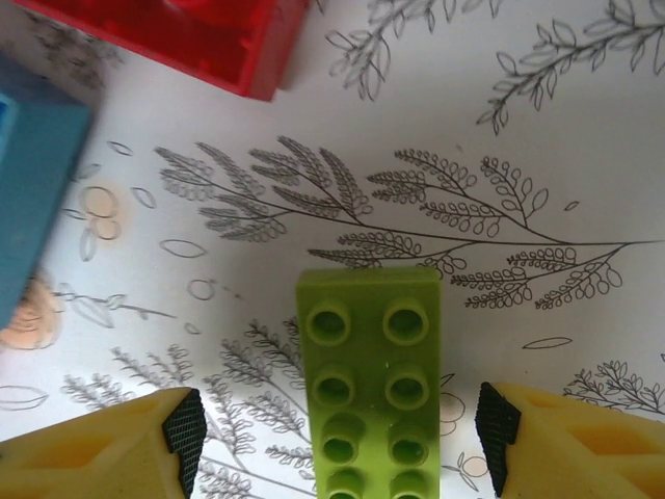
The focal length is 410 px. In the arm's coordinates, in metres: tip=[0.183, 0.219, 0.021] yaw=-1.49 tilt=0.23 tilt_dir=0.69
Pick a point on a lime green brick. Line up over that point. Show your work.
Lime green brick: pixel (370, 321)
Going straight down, the gripper lands at: (340, 403)
Gap right in the picture ≈ 0.007 m
Gap up in the picture ≈ 0.021 m
Picture right, in the arm's axes = (cos(yaw), sin(yaw)) = (cos(-1.49), sin(-1.49)) = (0.081, -0.997)
Picture up, in the arm's axes = (-sin(yaw), cos(yaw)) = (0.997, 0.081)
Move = gap right · picture right + gap up · picture up = 0.007 · (0.081, -0.997) + 0.021 · (0.997, 0.081) = (0.022, -0.005) m
Target = tip + move = (0.183, 0.219) + (0.022, -0.005) = (0.205, 0.214) m
Length of the move = √(0.022² + (-0.005)²) = 0.023 m
Already lined up (within 0.02 m)? 0.023 ≥ 0.02, so no
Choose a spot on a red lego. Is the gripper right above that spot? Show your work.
Red lego: pixel (204, 31)
Going straight down, the gripper lands at: (340, 403)
Gap right in the picture ≈ -0.026 m
Gap up in the picture ≈ 0.079 m
Picture right, in the arm's axes = (cos(yaw), sin(yaw)) = (cos(-1.49), sin(-1.49)) = (0.081, -0.997)
Picture up, in the arm's axes = (-sin(yaw), cos(yaw)) = (0.997, 0.081)
Move = gap right · picture right + gap up · picture up = -0.026 · (0.081, -0.997) + 0.079 · (0.997, 0.081) = (0.077, 0.032) m
Target = tip + move = (0.183, 0.219) + (0.077, 0.032) = (0.260, 0.251) m
Length of the move = √(0.077² + 0.032²) = 0.083 m
Lined up (within 0.02 m)? 0.083 ≥ 0.02, so no
